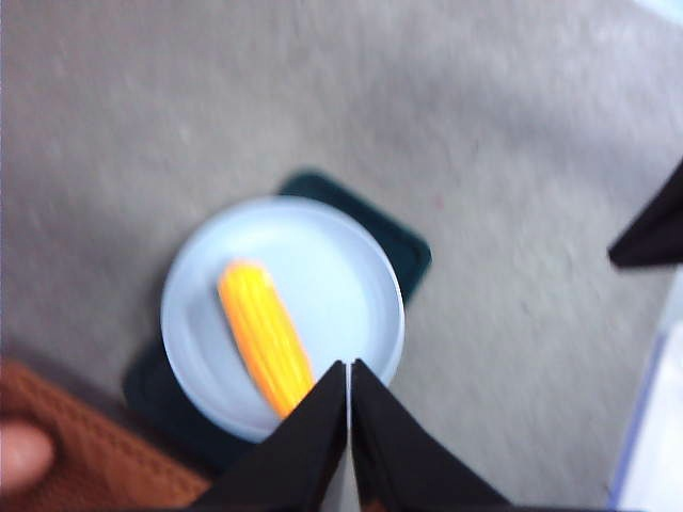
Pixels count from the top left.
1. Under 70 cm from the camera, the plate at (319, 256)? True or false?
true
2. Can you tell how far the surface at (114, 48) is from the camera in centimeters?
53.7
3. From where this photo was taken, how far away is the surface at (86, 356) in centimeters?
40.3
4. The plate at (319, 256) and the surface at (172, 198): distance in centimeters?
15.5
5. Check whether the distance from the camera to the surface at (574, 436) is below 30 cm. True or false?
false
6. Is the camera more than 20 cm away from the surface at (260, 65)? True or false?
true
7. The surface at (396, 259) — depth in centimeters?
48.0
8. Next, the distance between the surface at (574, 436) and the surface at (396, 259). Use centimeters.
22.5
